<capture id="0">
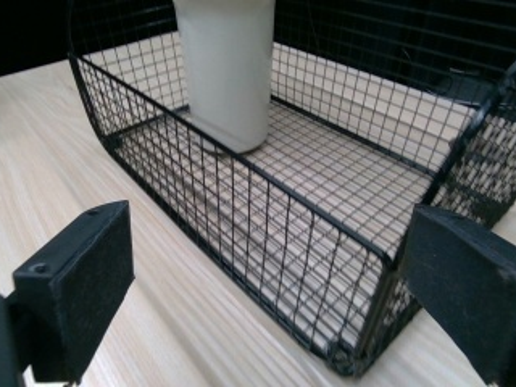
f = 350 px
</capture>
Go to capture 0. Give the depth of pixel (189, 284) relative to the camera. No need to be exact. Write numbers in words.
two hundred thirty-five millimetres

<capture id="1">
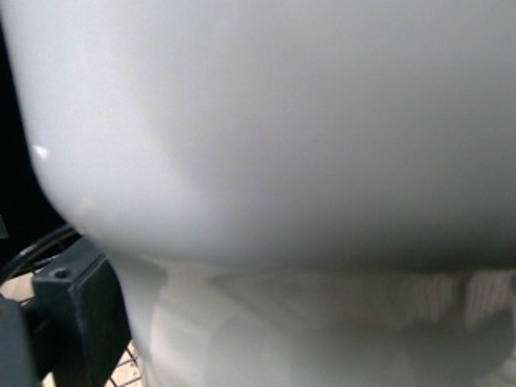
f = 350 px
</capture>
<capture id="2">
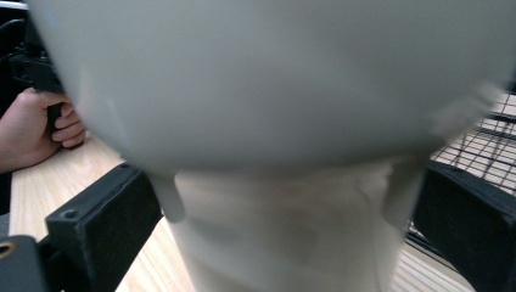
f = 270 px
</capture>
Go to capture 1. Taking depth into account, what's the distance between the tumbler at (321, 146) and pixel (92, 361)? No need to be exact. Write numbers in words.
sixty-one millimetres

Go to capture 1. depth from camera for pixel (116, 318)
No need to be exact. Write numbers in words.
seventy-six millimetres

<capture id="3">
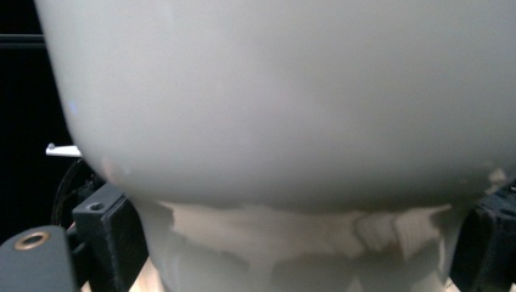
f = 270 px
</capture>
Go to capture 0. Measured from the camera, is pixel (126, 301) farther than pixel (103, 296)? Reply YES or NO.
YES

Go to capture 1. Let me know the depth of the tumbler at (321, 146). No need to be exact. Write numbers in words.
forty-seven millimetres

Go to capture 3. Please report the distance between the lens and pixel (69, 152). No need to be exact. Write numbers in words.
three hundred twenty-one millimetres

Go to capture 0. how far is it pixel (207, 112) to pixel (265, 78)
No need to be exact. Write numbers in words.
fifty-nine millimetres

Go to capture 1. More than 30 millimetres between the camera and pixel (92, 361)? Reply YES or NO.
YES

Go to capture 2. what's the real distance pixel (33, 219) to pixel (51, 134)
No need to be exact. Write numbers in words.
one hundred thirty-three millimetres

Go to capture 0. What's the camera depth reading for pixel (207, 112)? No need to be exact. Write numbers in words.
three hundred nine millimetres

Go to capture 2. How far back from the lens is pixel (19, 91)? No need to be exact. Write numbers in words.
three hundred one millimetres

